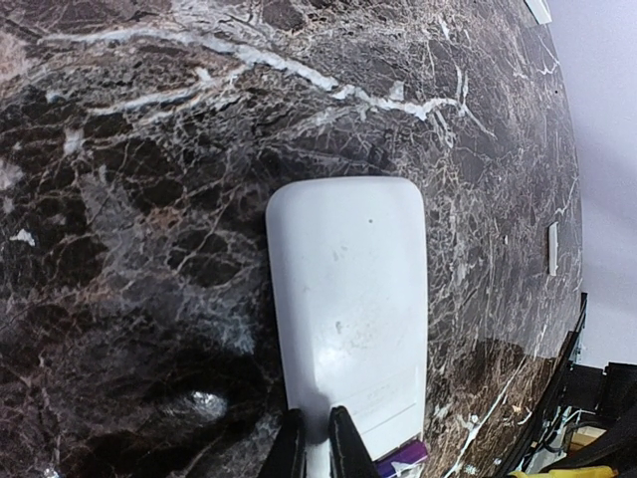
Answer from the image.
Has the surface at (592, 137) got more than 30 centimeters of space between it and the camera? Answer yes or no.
yes

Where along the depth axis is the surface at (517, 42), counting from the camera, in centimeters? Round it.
24 centimeters

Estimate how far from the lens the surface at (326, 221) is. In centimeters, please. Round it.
9 centimeters

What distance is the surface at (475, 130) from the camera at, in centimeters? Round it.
17 centimeters

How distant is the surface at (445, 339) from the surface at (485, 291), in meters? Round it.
0.05 meters

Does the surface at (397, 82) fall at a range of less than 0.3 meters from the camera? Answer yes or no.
yes

